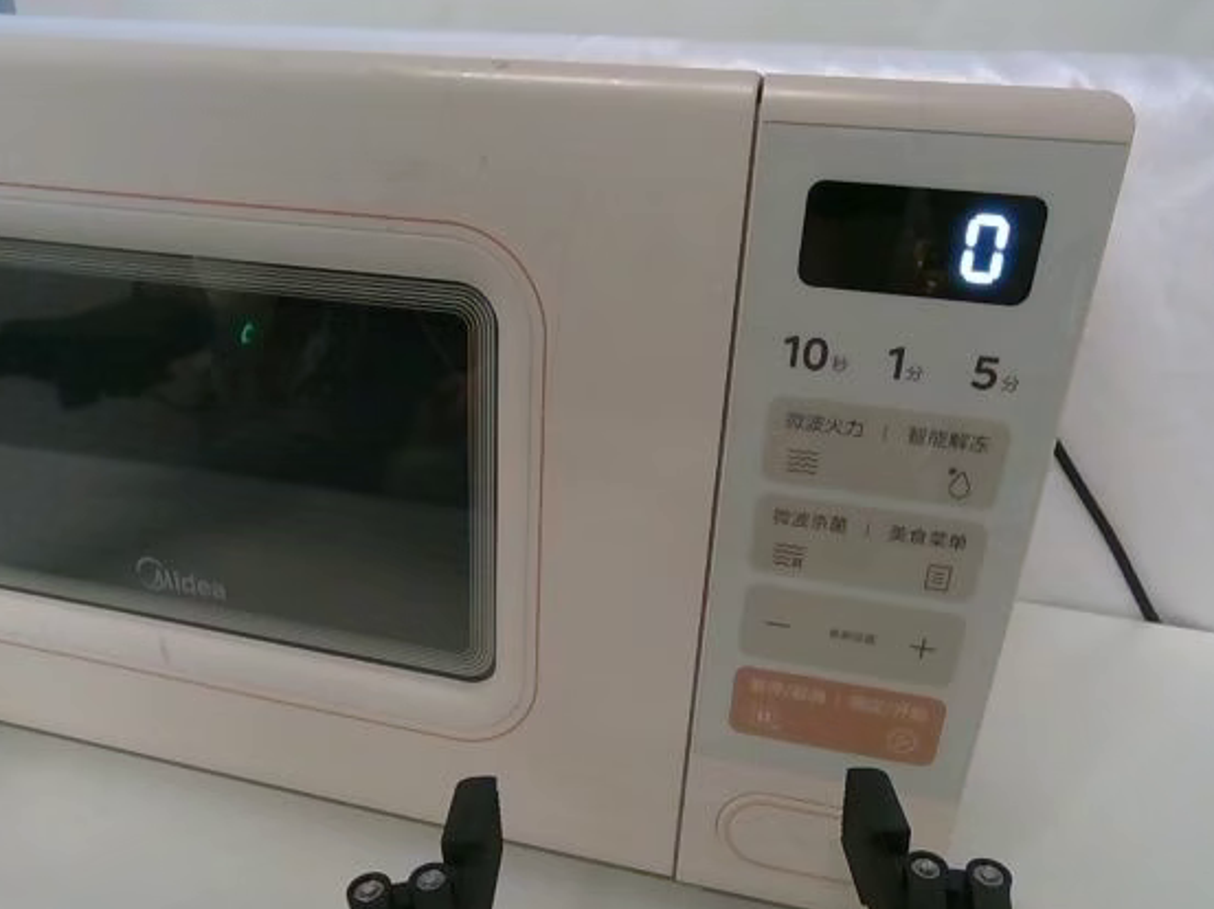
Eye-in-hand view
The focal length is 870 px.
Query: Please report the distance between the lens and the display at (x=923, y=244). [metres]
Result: Depth: 0.20 metres.
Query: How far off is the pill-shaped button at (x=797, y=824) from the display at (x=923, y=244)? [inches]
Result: I'd say 7 inches.
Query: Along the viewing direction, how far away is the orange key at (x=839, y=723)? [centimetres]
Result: 25 centimetres.
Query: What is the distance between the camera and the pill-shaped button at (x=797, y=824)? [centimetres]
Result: Depth: 26 centimetres.
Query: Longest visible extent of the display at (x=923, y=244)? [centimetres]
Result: Best guess, 5 centimetres.
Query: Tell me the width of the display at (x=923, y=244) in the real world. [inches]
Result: I'd put it at 1 inch.
